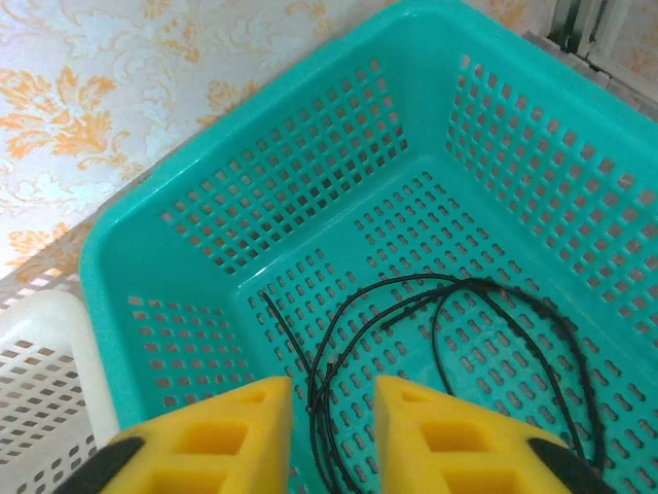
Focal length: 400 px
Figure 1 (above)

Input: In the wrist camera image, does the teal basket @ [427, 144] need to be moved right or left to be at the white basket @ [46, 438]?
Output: left
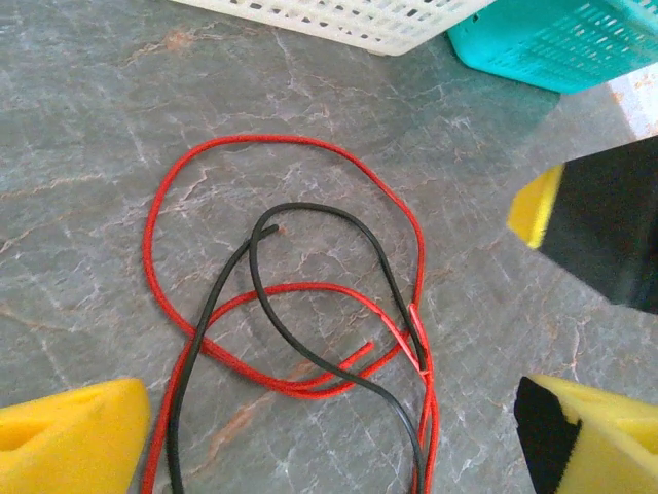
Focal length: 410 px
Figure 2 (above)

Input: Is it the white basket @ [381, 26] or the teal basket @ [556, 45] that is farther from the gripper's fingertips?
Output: teal basket
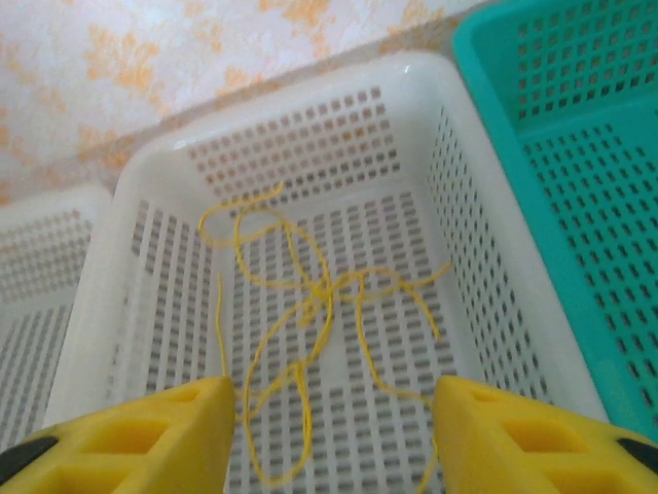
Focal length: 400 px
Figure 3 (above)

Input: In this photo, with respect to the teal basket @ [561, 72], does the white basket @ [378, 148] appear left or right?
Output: left
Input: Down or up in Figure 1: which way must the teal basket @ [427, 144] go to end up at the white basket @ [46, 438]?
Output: down
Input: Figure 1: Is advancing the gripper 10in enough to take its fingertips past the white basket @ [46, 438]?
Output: yes
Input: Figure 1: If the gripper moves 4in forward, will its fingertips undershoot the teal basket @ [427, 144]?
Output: yes
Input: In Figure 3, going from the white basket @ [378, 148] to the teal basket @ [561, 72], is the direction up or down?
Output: up
